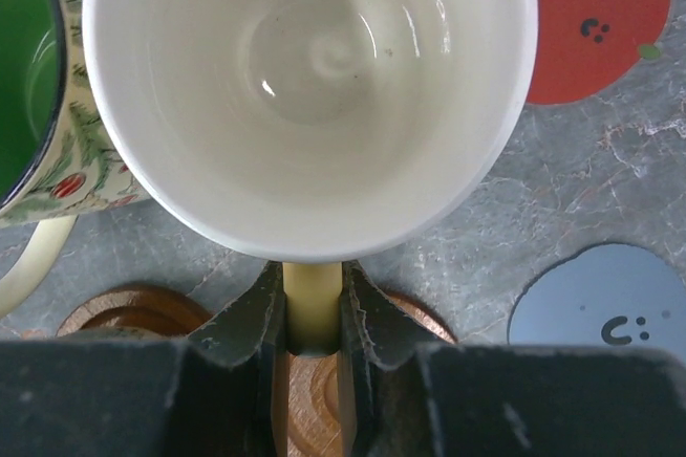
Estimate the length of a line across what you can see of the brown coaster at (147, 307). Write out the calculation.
Physical span ≈ 7.2 cm
Edge pixels: (75, 309), (206, 310)
Apparent span = √((206 − 75)² + (310 − 309)²) = 131 px
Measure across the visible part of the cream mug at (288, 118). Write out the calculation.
Physical span ≈ 7.3 cm
Edge pixels: (103, 118), (516, 118)
Apparent span = 516 − 103 = 413 px
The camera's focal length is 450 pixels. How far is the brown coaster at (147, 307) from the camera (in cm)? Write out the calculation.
Depth = focal length × physical span ÷ apparent span = 450 × 7.2 ÷ 131 = 24.7 cm
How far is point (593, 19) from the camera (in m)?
0.204
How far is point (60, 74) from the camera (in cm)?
11.3
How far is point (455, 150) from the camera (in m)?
0.086
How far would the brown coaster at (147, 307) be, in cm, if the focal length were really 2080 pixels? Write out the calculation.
Depth = focal length × physical span ÷ apparent span = 2080 × 7.2 ÷ 131 = 114.3 cm
